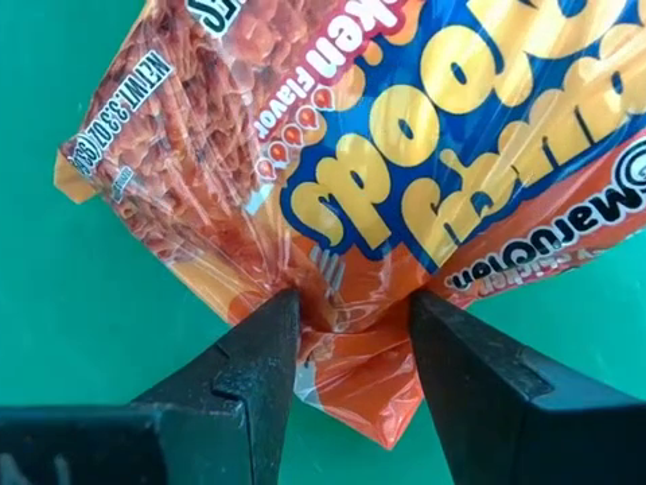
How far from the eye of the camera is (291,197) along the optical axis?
96 mm

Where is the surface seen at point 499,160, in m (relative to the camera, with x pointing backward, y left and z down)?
(-0.084, -0.034, -0.016)

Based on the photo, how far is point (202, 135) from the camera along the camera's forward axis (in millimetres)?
98

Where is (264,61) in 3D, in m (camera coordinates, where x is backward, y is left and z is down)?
(-0.088, 0.012, -0.036)

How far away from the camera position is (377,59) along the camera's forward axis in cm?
8.2

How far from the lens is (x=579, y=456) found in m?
0.051

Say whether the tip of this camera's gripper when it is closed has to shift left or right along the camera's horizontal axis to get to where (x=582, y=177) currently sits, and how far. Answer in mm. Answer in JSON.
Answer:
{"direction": "right", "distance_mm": 37}

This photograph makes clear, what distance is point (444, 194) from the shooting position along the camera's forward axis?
0.291 feet

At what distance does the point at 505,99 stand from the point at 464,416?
5.8 cm

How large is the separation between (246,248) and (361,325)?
0.033m

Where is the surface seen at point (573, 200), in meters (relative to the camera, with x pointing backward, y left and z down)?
(-0.082, -0.047, -0.008)

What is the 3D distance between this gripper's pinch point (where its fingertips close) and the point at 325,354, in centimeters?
1.4

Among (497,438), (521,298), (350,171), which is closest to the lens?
(497,438)

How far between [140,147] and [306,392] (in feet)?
0.243

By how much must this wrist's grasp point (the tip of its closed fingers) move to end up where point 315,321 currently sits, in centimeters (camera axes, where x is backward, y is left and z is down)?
(0.3, 1.2, 0.0)

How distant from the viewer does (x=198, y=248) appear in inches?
4.31

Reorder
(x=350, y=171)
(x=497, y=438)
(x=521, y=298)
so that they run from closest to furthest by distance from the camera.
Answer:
(x=497, y=438), (x=350, y=171), (x=521, y=298)

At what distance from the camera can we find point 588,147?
78 millimetres

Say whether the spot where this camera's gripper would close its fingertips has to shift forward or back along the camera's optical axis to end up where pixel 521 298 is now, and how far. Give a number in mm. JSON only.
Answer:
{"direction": "forward", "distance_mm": 30}

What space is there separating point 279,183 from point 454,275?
4.3cm

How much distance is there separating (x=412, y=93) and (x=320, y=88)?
0.70 inches

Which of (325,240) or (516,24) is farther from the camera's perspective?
(325,240)

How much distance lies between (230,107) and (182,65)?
0.014m

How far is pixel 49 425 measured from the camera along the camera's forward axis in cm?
3.4

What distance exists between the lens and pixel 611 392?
6.3cm

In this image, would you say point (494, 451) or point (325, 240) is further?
point (325, 240)

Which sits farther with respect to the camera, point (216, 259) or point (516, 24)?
point (216, 259)
